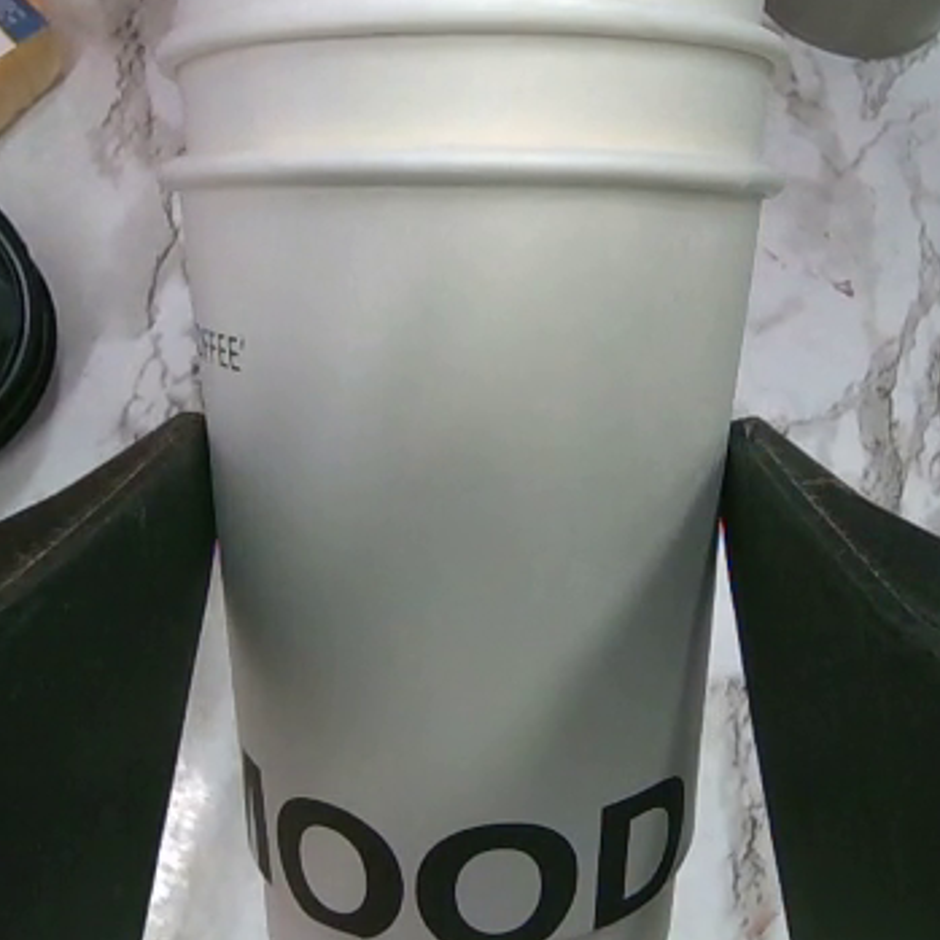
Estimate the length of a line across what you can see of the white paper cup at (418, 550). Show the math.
Real span ≈ 6.1 cm
Endpoints: (222, 550), (712, 550)
Apparent span = 712 − 222 = 490 px
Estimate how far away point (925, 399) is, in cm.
39.7
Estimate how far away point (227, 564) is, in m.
0.135
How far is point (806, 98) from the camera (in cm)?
43.8
